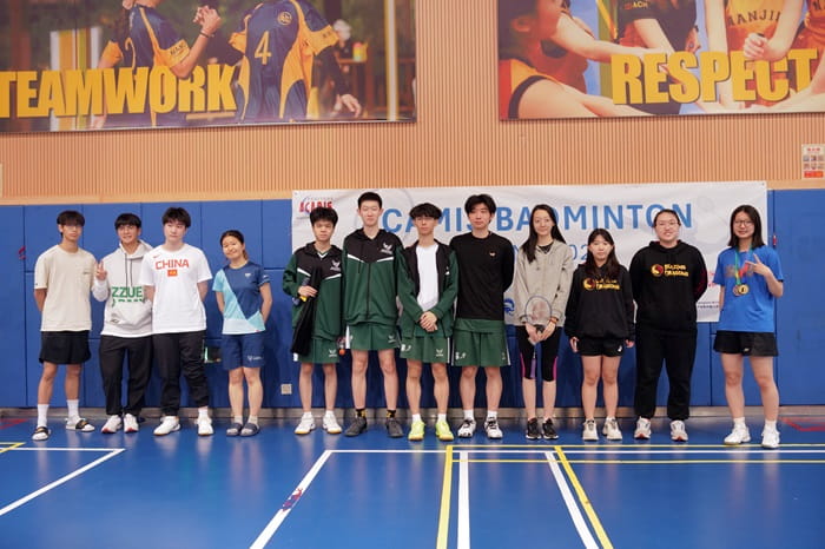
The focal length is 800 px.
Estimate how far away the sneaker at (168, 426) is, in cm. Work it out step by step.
Opposite edges: (155, 428), (180, 427)
Physical size across the view ~ 19.8 cm
Apparent size = sqrt((180 - 155)**2 + (428 - 427)**2) = 25 px
Distance from the camera = focal length * physical size / apparent size = 800 * 19.8 / 25 = 633.6 cm
